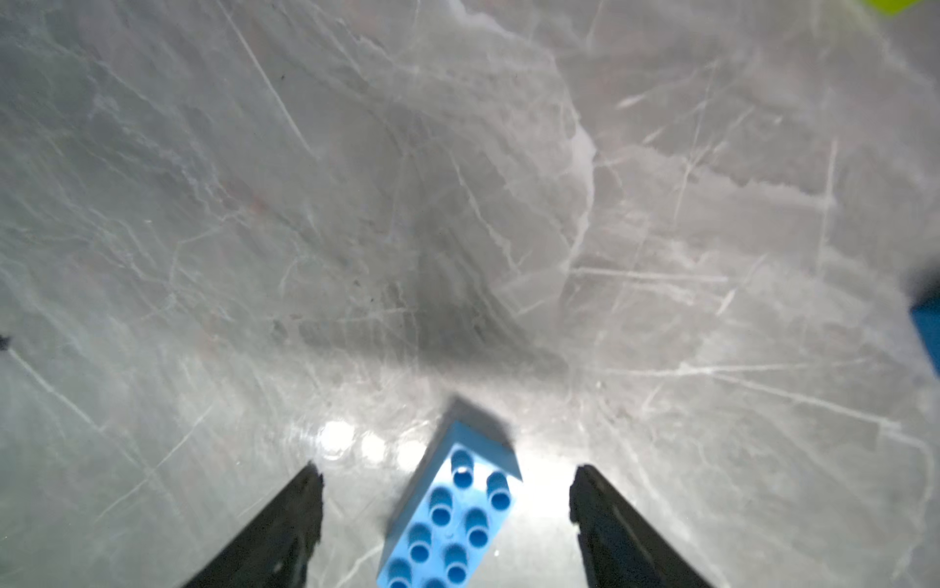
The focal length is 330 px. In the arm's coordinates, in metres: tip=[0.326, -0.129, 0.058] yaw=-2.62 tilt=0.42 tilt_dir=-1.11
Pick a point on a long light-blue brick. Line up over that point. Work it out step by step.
Long light-blue brick: at (446, 530)
Where the gripper would land: (452, 420)
Gap right in the picture ≈ -0.003 m
Gap up in the picture ≈ -0.035 m
Picture right, in the arm's axes = (cos(yaw), sin(yaw)) = (cos(-2.62), sin(-2.62)) = (-0.867, -0.498)
Picture up, in the arm's axes = (-sin(yaw), cos(yaw)) = (0.498, -0.867)
Move = gap right × picture right + gap up × picture up = -0.003 × (-0.867, -0.498) + (-0.035) × (0.498, -0.867) = (-0.015, 0.032) m
Target = tip + move = (0.326, -0.129) + (-0.015, 0.032) = (0.311, -0.097) m
Length of the move = √((-0.015)² + 0.032²) = 0.035 m
Lined up already (within 0.02 m)? 0.035 ≥ 0.02, so no
